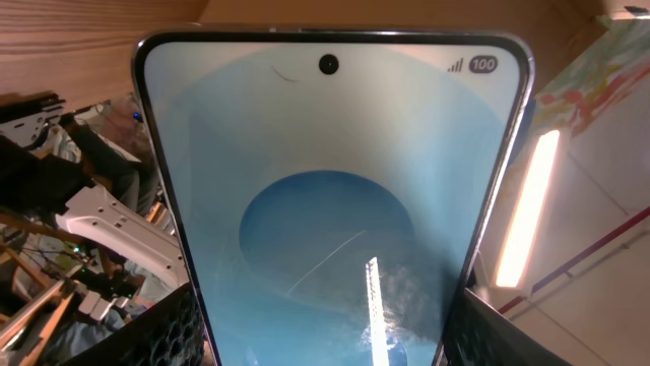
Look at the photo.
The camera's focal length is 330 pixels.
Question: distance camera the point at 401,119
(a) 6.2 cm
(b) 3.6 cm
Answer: a

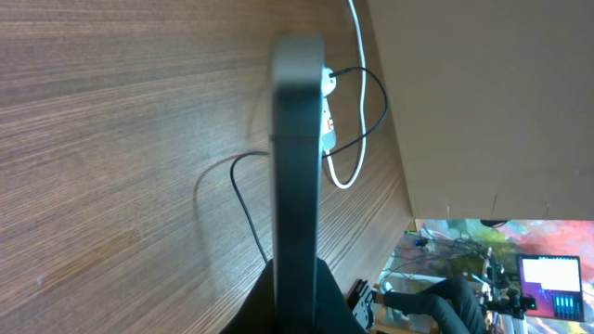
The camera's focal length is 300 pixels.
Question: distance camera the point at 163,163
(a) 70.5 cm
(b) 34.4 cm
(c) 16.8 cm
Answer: b

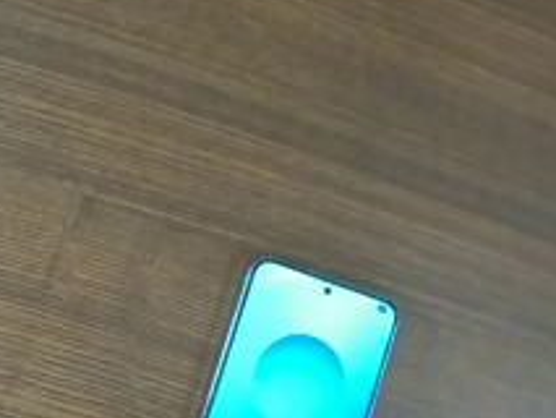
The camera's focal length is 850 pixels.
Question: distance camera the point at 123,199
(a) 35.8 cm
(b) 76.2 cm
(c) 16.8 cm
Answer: a

